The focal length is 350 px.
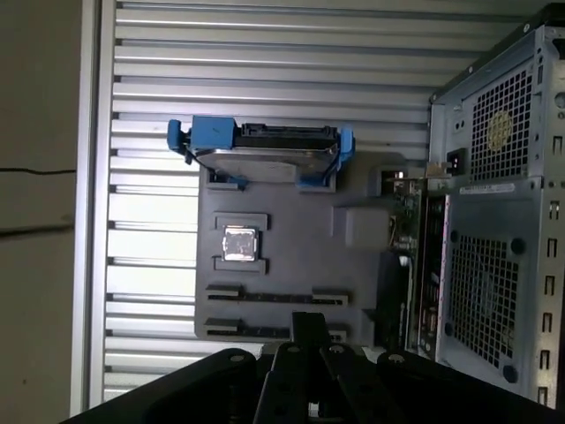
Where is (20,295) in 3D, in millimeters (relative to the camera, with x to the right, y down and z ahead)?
(-904, 273, 1187)

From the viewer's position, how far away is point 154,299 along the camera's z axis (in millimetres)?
377

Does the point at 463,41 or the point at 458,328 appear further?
the point at 463,41

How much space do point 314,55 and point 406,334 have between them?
0.293 meters

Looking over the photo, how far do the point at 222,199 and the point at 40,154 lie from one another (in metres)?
1.130

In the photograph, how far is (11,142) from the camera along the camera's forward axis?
3.876 ft

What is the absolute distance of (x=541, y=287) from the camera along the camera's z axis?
20.3cm

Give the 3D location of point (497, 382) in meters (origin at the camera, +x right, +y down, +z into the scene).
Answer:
(0.145, 0.113, 0.234)

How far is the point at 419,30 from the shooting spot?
1.219 feet

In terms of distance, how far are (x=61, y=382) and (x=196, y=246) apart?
3.883ft

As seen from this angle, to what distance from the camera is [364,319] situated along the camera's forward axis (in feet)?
1.197

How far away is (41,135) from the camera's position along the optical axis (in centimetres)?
117.5

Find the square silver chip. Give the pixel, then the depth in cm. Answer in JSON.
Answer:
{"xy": [239, 243], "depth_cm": 35.8}

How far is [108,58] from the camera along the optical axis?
37.5cm

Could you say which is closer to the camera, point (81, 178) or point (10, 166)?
point (81, 178)

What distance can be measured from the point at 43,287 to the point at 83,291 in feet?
3.349

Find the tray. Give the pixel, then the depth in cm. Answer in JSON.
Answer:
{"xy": [291, 256], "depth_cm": 36.8}

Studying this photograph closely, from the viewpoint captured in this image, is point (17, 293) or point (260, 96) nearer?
point (260, 96)

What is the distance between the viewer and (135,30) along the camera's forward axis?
14.75 inches
